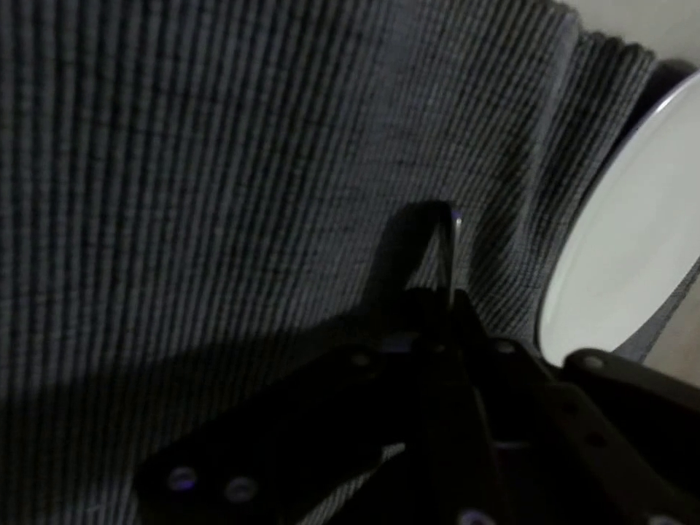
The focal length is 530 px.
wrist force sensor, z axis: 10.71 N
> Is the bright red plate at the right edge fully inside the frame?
The plate at the right edge is white, not red, and it's cut off by the frame.
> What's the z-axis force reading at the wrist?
The wrist z-axis force reads 10.71 N.
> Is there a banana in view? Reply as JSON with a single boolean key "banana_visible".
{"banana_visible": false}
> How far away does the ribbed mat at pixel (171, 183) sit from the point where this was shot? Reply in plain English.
Around 4.0 inches.
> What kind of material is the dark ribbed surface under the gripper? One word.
Fabric
